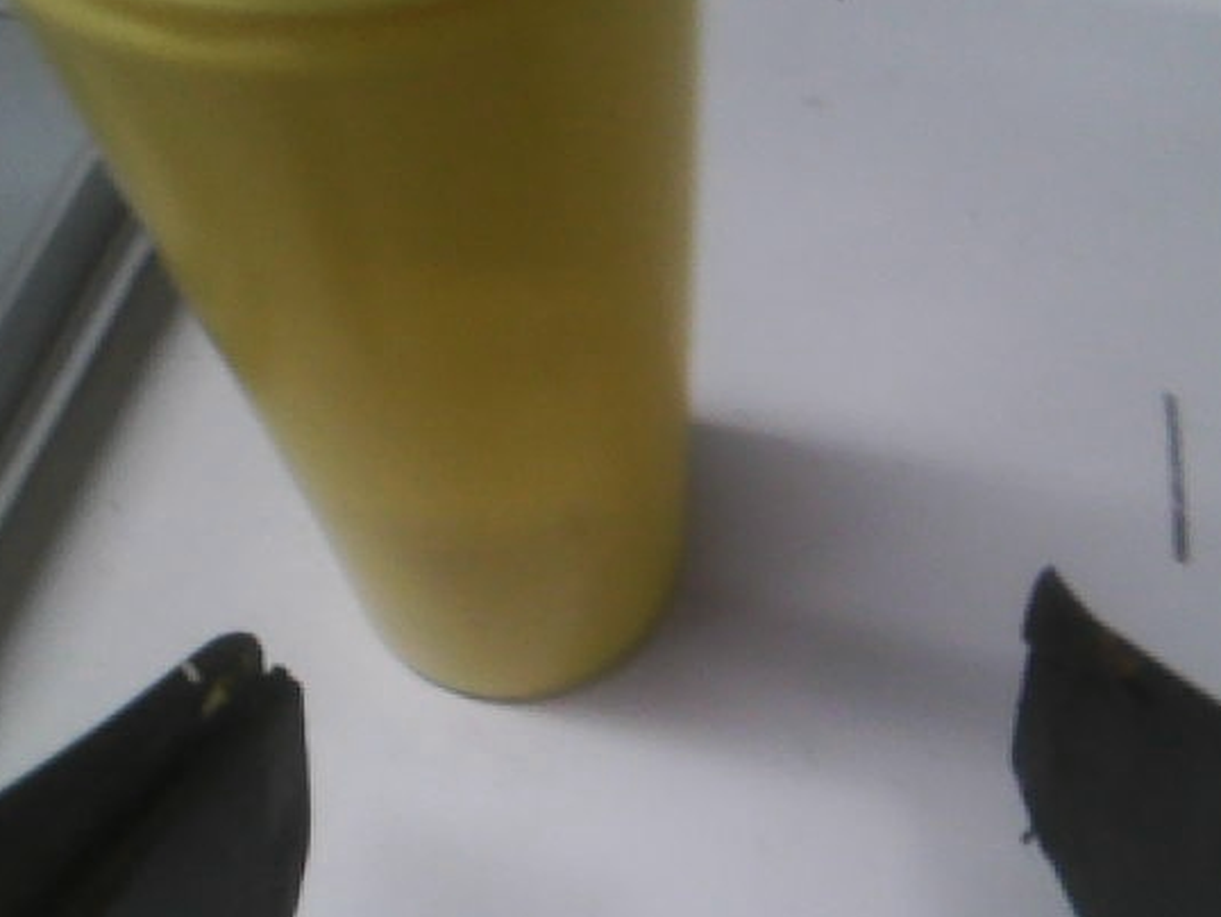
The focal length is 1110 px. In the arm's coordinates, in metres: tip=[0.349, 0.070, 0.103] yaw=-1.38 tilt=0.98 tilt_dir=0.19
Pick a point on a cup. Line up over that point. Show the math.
Cup: pixel (389, 110)
Where the gripper would land: (659, 887)
Offset right in the image ≈ -0.020 m
Offset up in the image ≈ 0.027 m
Image right, in the arm's axes = (cos(yaw), sin(yaw)) = (cos(-1.38), sin(-1.38)) = (0.190, -0.982)
Image up, in the arm's axes = (-sin(yaw), cos(yaw)) = (0.982, 0.190)
Move = offset right × image right + offset up × image up = -0.020 × (0.190, -0.982) + 0.027 × (0.982, 0.190) = (0.023, 0.025) m
New position = tip + move = (0.349, 0.070) + (0.023, 0.025) = (0.372, 0.095) m
Length of the move = √(0.023² + 0.025²) = 0.034 m
Lined up to begin with (within 0.02 m)? 0.034 ≥ 0.02, so no
